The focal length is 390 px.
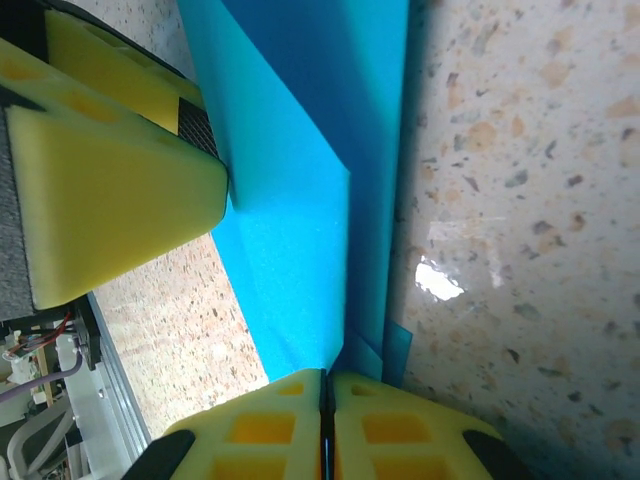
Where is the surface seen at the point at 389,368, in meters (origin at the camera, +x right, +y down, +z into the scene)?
(0.015, 0.027, 0.086)

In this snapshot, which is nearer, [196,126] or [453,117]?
[453,117]

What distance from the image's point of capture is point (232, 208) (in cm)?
10.9

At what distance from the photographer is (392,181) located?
0.073m

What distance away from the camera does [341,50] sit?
7.2 centimetres

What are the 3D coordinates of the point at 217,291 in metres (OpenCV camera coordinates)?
(-0.040, 0.018, 0.151)

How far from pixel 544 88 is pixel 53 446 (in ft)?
7.032

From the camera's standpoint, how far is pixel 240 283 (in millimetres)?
128

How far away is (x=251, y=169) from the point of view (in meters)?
0.096

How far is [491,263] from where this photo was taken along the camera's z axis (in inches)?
2.53

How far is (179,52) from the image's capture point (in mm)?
142

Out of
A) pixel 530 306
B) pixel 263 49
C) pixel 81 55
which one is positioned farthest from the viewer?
pixel 81 55

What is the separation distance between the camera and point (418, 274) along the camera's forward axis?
0.250ft

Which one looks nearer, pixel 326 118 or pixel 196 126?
pixel 326 118

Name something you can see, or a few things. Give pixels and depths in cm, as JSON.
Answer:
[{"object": "beige speckled tabletop", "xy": [520, 200], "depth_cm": 5.9}]

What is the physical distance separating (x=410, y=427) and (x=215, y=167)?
0.063 metres

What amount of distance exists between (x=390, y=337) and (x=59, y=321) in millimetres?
491

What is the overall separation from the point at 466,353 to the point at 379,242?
0.026 meters
